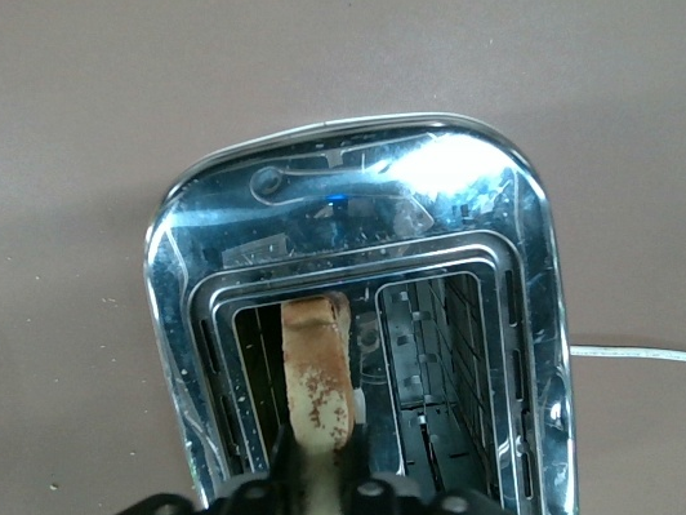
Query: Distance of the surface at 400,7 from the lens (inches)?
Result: 12.6 in
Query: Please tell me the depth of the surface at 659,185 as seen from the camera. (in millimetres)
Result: 344 mm
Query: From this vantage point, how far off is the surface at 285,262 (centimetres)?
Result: 17.2 cm
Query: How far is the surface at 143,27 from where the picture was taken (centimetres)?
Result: 32.6 cm
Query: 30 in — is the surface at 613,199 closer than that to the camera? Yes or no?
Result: yes
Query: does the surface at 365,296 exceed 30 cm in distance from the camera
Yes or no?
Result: no
